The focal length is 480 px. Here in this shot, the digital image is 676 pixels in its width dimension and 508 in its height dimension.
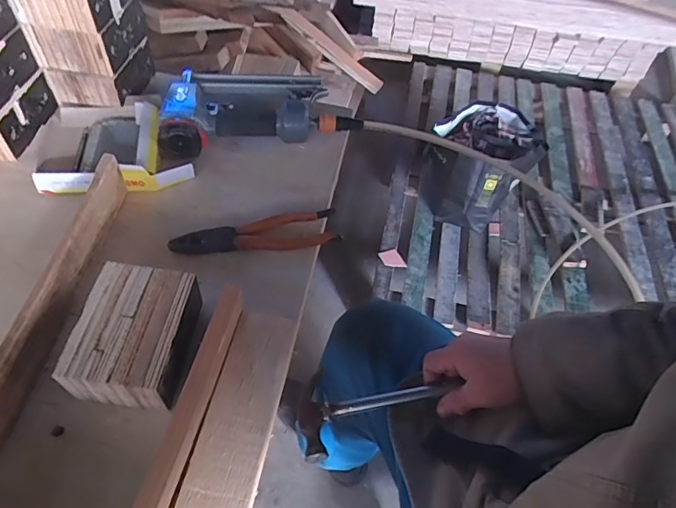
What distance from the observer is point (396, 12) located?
1.648 meters

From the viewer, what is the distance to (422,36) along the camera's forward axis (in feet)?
5.627

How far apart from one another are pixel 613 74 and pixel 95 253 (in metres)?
1.979

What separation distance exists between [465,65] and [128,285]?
5.221 ft

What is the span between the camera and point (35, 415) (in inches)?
17.41

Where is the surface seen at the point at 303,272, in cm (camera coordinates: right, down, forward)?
(-4.1, 2.2, 56.9)

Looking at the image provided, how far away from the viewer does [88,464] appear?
0.420m

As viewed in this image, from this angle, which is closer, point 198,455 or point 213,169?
point 198,455

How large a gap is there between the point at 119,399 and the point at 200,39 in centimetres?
99.7

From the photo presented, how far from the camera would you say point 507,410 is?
49.7 cm

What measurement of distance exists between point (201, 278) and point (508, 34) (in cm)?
165.8

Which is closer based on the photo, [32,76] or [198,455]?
[198,455]

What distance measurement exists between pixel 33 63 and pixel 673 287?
4.674 feet

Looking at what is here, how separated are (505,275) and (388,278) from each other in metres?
0.301

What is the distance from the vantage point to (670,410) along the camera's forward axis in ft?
0.843

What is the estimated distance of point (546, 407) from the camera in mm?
457

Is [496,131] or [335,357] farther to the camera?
[496,131]

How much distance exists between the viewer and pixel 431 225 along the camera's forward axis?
1279 mm

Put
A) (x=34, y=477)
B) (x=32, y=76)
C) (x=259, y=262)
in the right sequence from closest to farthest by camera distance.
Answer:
(x=34, y=477) → (x=259, y=262) → (x=32, y=76)

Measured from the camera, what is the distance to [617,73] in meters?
1.826

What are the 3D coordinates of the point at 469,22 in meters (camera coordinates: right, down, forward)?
(0.470, -0.823, 1.701)

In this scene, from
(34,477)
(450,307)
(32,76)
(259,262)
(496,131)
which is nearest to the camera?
(34,477)

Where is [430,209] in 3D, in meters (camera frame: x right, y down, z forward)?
(0.253, -0.121, 1.304)
